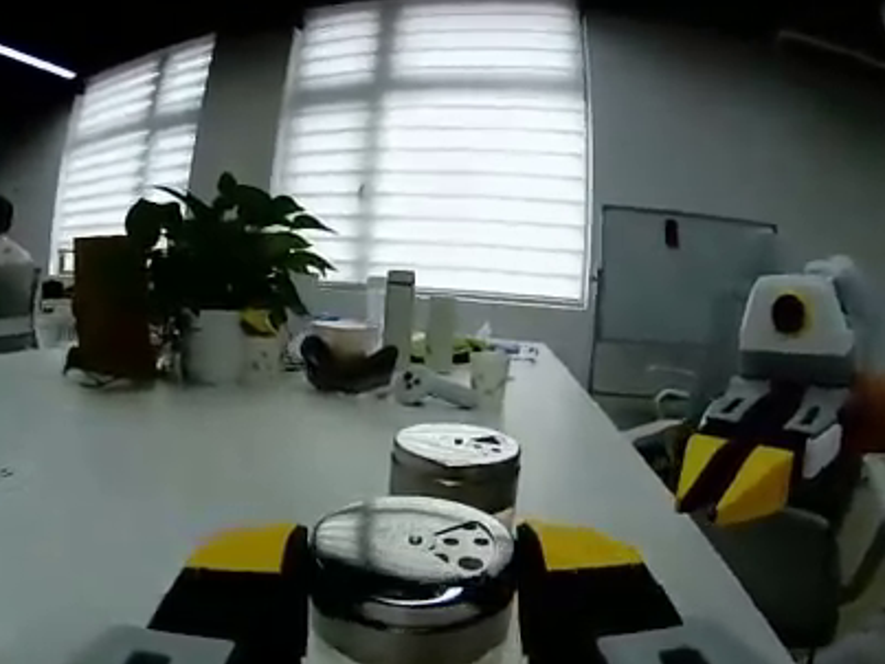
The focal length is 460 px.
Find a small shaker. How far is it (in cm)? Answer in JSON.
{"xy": [442, 460], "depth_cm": 16.7}
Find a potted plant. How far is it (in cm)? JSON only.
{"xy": [222, 253], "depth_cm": 72.4}
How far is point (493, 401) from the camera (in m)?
0.72
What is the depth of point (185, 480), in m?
0.36
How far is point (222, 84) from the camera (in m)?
2.52
